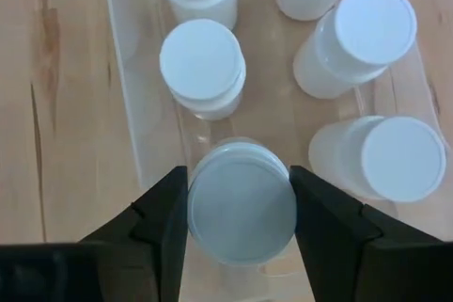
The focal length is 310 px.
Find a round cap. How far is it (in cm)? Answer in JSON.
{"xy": [375, 18], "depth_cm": 13.1}
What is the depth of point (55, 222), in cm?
20.2
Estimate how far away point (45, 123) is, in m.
0.208
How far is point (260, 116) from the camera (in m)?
0.202
